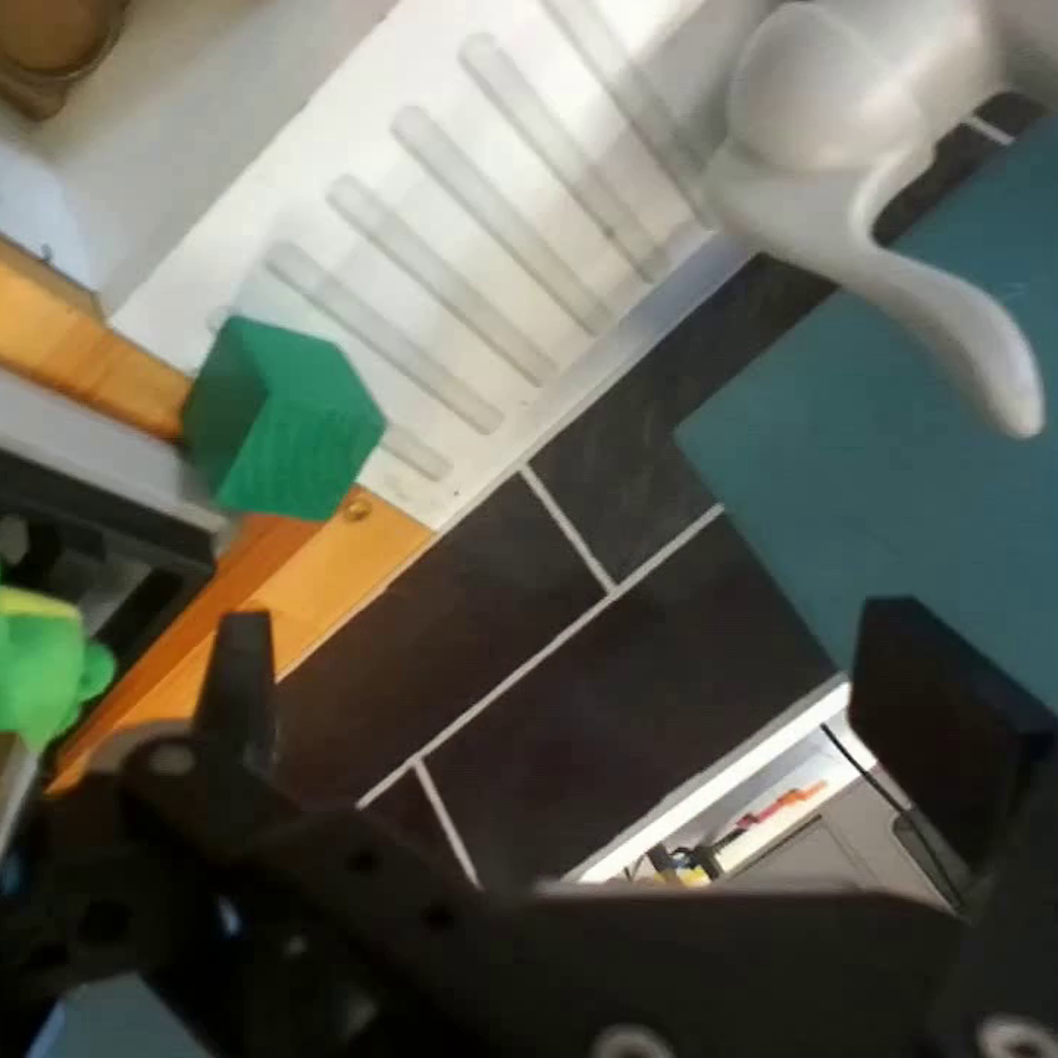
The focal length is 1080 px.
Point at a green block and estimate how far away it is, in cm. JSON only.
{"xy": [281, 420], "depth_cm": 20.7}
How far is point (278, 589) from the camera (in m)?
0.28
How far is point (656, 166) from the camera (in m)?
0.23
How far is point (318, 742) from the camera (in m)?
0.30
